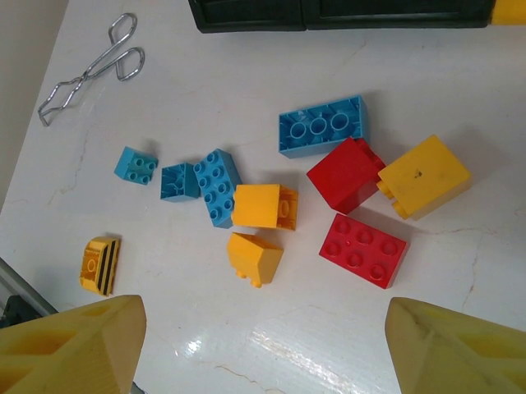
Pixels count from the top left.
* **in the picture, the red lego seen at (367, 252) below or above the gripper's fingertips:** above
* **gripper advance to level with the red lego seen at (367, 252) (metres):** 0.098
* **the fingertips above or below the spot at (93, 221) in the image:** below
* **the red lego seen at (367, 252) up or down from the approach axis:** down
